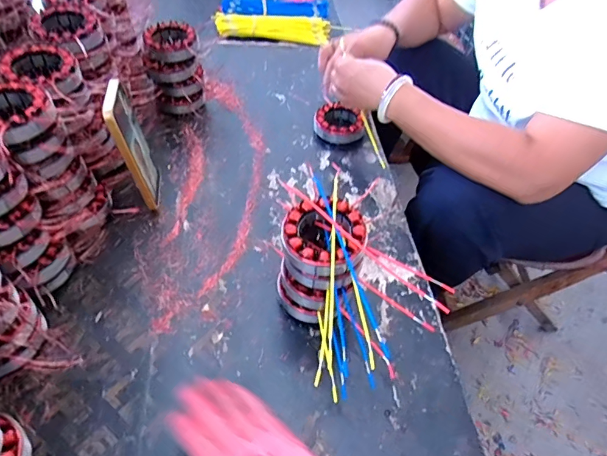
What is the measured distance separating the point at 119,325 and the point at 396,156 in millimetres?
1136

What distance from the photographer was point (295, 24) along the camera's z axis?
3.050ft

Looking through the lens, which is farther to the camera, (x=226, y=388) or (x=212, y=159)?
(x=212, y=159)

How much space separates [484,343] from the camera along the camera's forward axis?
3.643ft

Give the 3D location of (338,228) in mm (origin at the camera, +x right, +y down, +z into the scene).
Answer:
(35, 1, 433)

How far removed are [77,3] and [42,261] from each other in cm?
38.0

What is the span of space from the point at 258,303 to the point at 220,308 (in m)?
0.045

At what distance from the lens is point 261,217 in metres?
0.622

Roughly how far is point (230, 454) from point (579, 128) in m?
0.546

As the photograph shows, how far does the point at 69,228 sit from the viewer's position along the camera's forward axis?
1.641 feet

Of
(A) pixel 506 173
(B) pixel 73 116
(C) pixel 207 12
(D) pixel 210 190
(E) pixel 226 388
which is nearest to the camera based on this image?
(E) pixel 226 388

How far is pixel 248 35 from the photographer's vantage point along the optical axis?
942 millimetres

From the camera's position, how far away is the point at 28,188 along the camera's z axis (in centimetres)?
45.6

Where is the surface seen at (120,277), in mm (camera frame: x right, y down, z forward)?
(-229, 61, 546)

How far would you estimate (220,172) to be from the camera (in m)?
0.677

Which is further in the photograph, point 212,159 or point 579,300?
point 579,300

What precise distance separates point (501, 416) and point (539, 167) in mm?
671

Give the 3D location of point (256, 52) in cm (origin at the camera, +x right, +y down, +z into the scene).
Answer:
(-9.8, -36.8, 91.4)

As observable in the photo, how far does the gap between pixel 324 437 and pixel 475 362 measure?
30.50 inches

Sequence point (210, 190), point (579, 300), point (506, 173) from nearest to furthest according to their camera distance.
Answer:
point (506, 173) → point (210, 190) → point (579, 300)

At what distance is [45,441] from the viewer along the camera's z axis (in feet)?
1.357

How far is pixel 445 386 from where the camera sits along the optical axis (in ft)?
1.548
